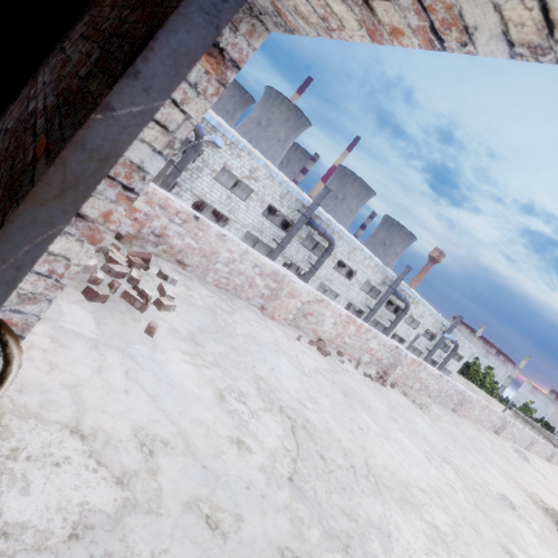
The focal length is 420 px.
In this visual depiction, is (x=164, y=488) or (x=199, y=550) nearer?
(x=199, y=550)

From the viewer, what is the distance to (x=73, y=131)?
1618 mm

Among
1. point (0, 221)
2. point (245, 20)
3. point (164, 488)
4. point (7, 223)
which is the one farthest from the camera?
point (164, 488)

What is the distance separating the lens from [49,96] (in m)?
2.58

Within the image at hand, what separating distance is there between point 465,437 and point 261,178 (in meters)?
21.3

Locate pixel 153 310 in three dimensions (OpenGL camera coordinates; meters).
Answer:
(-1.27, -0.30, -4.49)

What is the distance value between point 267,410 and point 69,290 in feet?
7.08

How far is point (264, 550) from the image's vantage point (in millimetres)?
2699

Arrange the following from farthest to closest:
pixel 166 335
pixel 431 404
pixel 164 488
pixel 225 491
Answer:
pixel 431 404 → pixel 166 335 → pixel 225 491 → pixel 164 488

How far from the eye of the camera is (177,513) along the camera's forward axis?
8.19ft

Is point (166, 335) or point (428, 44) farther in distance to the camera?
point (166, 335)

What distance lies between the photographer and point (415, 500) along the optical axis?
4.99m

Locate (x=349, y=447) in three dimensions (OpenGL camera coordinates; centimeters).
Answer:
(85, -193, -499)

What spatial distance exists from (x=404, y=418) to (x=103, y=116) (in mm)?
8471

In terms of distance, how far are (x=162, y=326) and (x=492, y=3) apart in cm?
408

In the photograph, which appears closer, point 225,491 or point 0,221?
point 0,221

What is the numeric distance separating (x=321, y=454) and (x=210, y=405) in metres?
1.36

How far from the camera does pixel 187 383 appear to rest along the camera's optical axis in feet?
12.2

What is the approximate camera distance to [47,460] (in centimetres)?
224

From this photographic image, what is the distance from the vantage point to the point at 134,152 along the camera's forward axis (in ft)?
5.33

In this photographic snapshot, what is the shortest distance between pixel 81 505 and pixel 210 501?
84cm

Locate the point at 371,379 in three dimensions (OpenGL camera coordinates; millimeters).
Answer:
(1992, -2081, -8855)

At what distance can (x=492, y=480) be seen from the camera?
870cm
